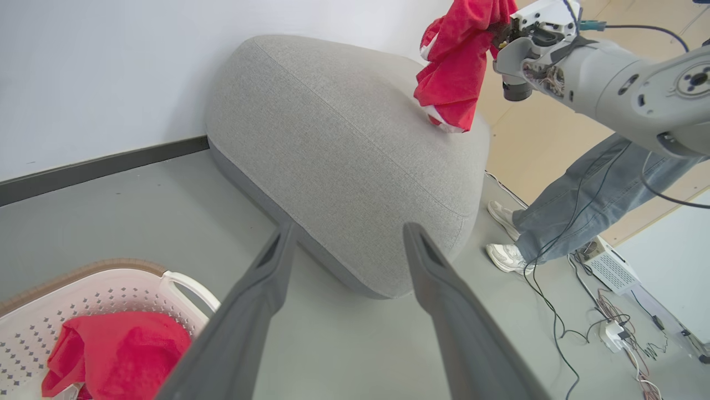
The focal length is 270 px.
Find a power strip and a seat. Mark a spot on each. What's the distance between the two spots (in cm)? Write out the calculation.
Power strip: pixel (612, 336), depth ≈ 110.5 cm
Seat: pixel (343, 150), depth ≈ 44.6 cm
Gap in the image plane ≈ 132.4 cm
Depth gap = 110.5 - 44.6 = 65.9 cm
Distance = sqrt(gap in the image plane^2 + depth gap^2) = sqrt(132.4^2 + 65.9^2) = 147.9 cm
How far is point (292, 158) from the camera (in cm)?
48.0
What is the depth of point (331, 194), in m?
0.472
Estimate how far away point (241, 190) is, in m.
0.663
